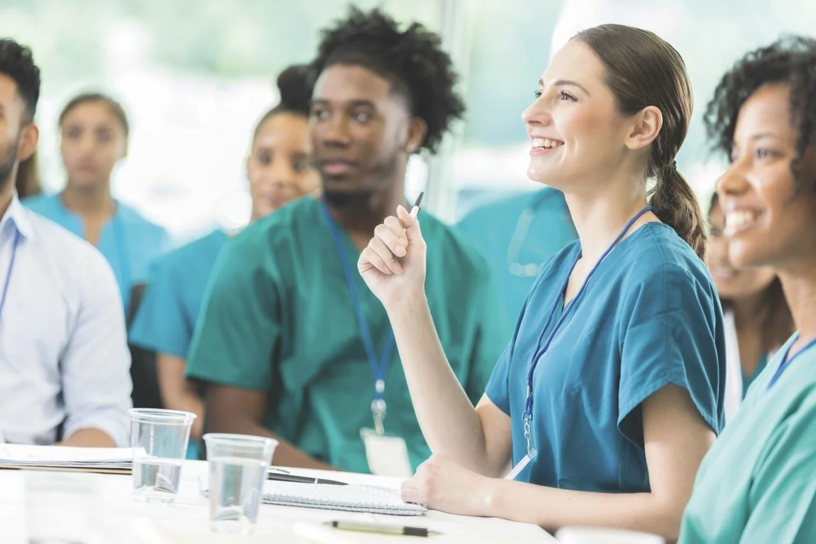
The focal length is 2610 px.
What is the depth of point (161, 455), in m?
2.659
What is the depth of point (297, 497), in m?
2.734
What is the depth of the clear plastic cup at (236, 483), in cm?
252.0
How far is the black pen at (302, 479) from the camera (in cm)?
287.3
